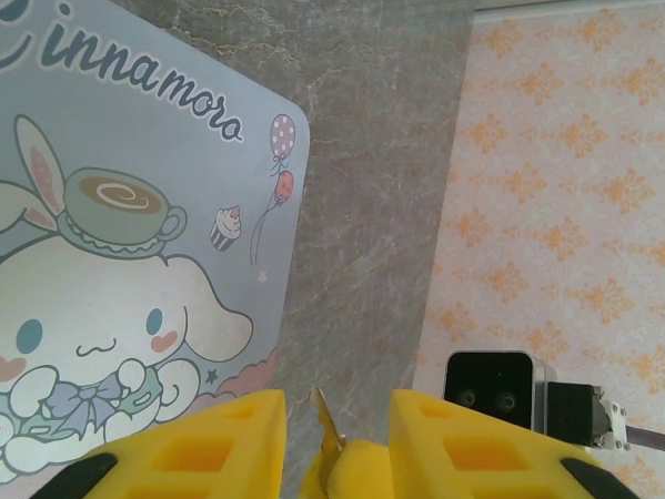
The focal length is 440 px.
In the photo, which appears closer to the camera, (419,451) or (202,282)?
(419,451)

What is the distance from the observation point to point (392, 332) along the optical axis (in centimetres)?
52.3

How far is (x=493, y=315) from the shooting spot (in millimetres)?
630

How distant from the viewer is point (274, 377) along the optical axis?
0.33 meters

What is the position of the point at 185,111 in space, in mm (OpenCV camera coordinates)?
(-43, -41, 128)

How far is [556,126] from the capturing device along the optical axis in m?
0.60

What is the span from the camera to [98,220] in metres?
0.11

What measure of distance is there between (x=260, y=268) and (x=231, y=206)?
3.1cm

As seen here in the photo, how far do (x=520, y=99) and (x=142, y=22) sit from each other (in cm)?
62.6

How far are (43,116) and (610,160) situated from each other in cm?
64.3

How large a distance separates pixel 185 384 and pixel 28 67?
103 millimetres

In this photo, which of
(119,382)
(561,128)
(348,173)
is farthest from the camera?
(561,128)

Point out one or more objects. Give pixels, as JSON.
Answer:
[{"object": "key", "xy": [328, 423]}]

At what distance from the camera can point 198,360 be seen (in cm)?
15.1

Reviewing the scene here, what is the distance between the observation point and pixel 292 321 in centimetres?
33.4

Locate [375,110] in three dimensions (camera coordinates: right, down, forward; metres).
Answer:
(0.039, -0.126, 0.395)

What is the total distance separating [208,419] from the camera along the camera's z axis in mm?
76

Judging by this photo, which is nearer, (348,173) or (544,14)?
(348,173)
